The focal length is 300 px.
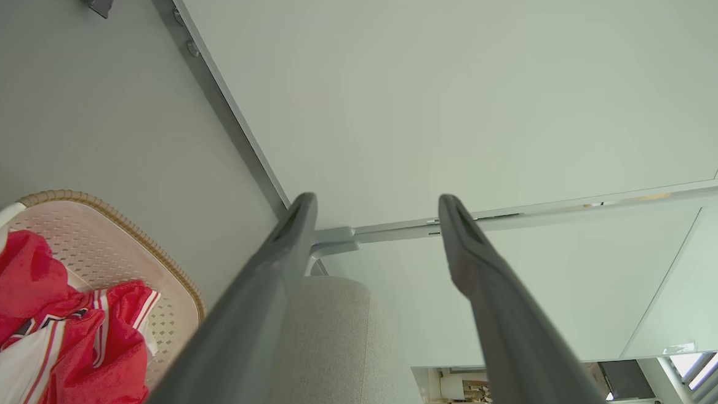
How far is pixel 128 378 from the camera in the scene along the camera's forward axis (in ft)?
1.11

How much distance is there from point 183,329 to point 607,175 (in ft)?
3.17

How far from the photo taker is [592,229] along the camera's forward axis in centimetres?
82.8

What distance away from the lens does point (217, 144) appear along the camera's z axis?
2.438ft

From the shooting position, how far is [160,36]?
0.61 m

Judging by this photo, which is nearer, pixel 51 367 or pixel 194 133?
pixel 51 367

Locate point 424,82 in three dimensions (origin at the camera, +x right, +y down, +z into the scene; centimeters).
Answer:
(14.3, -25.8, 62.9)

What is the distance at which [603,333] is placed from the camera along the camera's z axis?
1141 mm

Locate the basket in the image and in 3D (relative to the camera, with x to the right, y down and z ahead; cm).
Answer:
(109,221), at (-28.7, 2.3, 34.6)

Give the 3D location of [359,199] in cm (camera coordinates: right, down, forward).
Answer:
(0.4, -0.7, 86.7)

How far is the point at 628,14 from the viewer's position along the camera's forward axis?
493 millimetres

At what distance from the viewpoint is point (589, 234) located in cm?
84.1

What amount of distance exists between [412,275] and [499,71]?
71.7 centimetres

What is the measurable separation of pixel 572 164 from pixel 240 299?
863 mm

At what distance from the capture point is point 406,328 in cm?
130.0

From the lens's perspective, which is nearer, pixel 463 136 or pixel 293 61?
pixel 293 61

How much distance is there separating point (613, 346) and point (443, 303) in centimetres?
76.5
